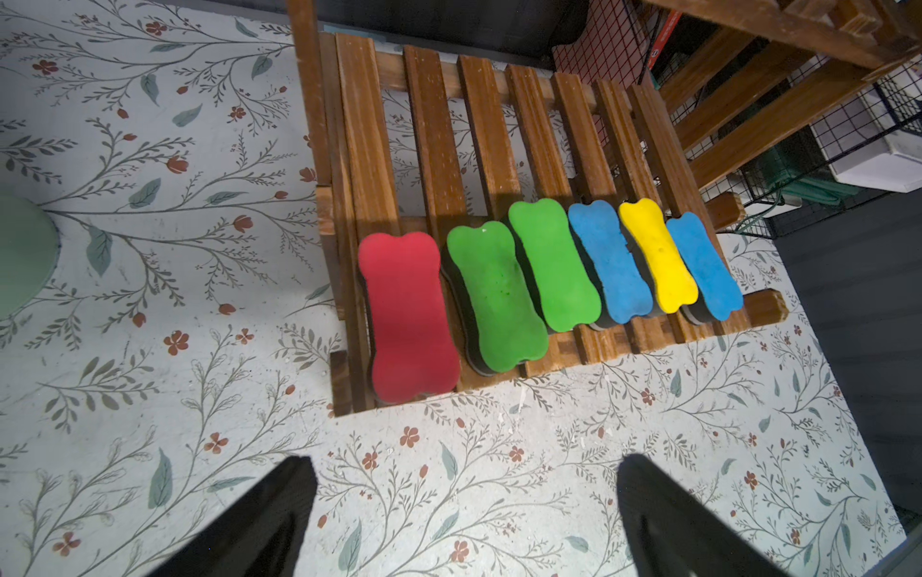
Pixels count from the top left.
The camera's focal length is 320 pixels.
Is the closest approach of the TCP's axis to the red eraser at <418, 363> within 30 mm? yes
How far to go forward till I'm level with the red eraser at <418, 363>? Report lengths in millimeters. 44 mm
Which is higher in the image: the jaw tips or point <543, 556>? the jaw tips
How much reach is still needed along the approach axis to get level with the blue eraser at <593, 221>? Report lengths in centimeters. 12.5 cm
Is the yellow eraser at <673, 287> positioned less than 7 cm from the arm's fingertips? no
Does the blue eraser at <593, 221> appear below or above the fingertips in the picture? above
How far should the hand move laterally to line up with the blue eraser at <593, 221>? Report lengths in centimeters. 7.9 cm right
